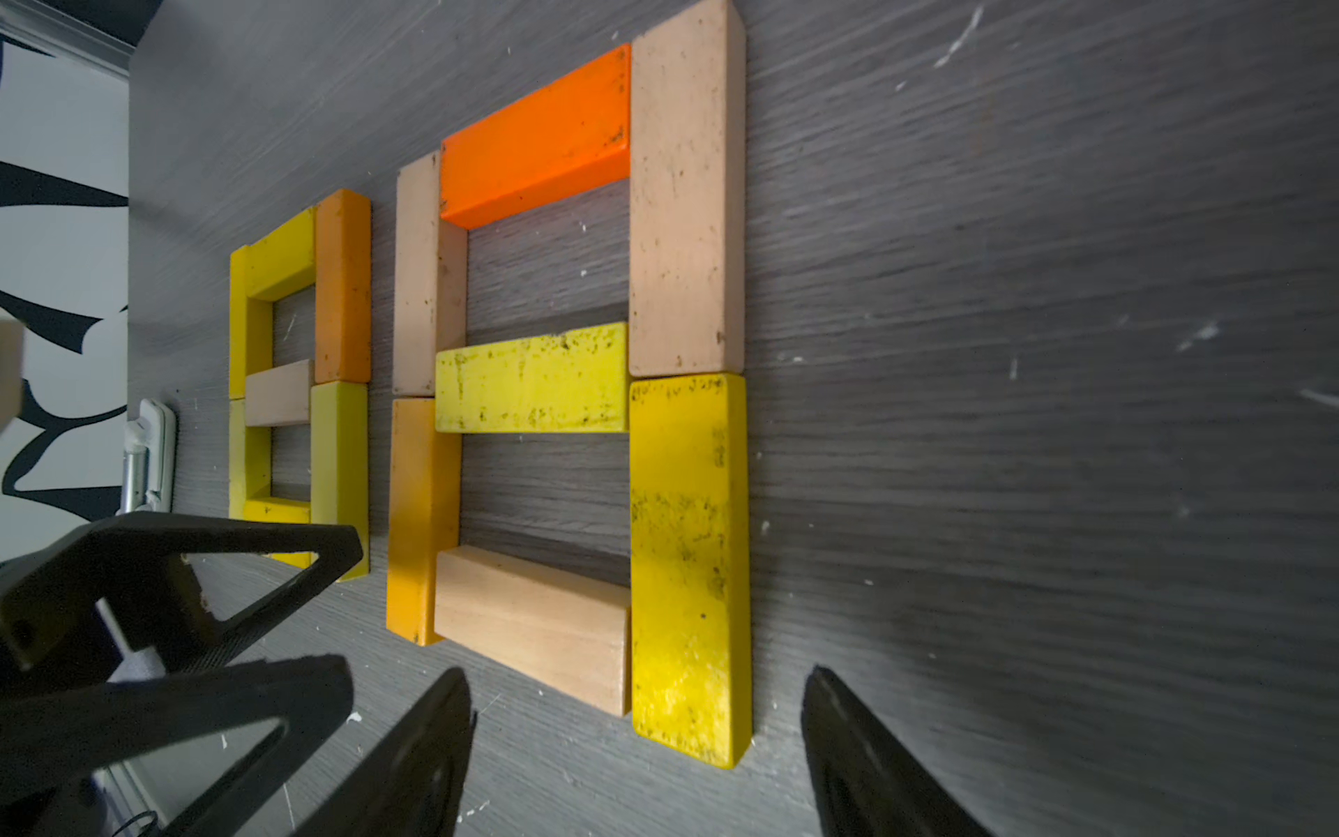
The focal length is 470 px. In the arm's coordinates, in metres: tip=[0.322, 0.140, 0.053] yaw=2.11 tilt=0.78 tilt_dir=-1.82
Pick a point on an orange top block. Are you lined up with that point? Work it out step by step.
Orange top block: pixel (535, 139)
Going straight down, the gripper lands at: (712, 645)
Gap right in the picture ≈ -0.060 m
Gap up in the picture ≈ 0.140 m
Picture right, in the arm's axes = (cos(yaw), sin(yaw)) = (cos(2.11), sin(2.11)) = (-0.513, 0.858)
Picture up, in the arm's axes = (-sin(yaw), cos(yaw)) = (-0.858, -0.513)
Move = gap right × picture right + gap up × picture up = -0.060 × (-0.513, 0.858) + 0.140 × (-0.858, -0.513) = (-0.089, -0.123) m
New position = tip + move = (0.322, 0.140) + (-0.089, -0.123) = (0.233, 0.017) m
Distance to move = √((-0.089)² + (-0.123)²) = 0.152 m
Lined up (within 0.02 m)? 0.152 ≥ 0.02, so no
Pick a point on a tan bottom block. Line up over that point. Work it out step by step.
Tan bottom block: pixel (532, 624)
Going straight down, the gripper lands at: (712, 645)
Gap right in the picture ≈ -0.065 m
Gap up in the picture ≈ -0.008 m (measured parallel to the ground, though from here the point appears above the landing spot)
Picture right, in the arm's axes = (cos(yaw), sin(yaw)) = (cos(2.11), sin(2.11)) = (-0.513, 0.858)
Picture up, in the arm's axes = (-sin(yaw), cos(yaw)) = (-0.858, -0.513)
Move = gap right × picture right + gap up × picture up = -0.065 × (-0.513, 0.858) + (-0.008) × (-0.858, -0.513) = (0.040, -0.052) m
New position = tip + move = (0.322, 0.140) + (0.040, -0.052) = (0.362, 0.088) m
Distance to move = √(0.040² + (-0.052)²) = 0.066 m
Already lined up (within 0.02 m)? 0.066 ≥ 0.02, so no
